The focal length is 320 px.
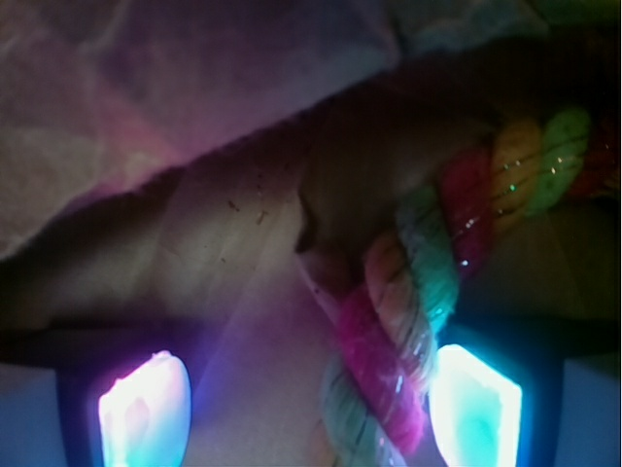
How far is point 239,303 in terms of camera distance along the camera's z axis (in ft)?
0.241

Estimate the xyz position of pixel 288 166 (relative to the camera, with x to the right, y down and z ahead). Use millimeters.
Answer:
(-2, -16, 74)

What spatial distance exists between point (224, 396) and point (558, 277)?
0.265 feet

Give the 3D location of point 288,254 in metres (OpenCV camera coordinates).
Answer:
(-0.002, 0.004, 0.074)

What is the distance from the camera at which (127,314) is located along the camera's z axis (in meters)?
0.074

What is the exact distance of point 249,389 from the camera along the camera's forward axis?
7.2 centimetres

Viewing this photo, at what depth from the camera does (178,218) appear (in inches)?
2.94

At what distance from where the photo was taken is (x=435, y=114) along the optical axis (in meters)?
0.072

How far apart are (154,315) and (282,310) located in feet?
0.099

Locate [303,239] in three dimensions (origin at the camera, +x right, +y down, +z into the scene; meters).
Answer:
(0.002, 0.000, 0.074)

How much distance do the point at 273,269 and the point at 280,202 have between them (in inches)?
0.61

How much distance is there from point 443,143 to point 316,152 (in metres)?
0.029

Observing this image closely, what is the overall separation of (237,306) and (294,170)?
3.4 centimetres

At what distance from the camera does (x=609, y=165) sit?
56 mm

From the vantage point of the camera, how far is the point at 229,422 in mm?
72

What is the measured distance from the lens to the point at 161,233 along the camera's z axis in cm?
7.5

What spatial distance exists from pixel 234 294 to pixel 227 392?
0.074 feet

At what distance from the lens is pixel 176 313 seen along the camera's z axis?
0.241 ft
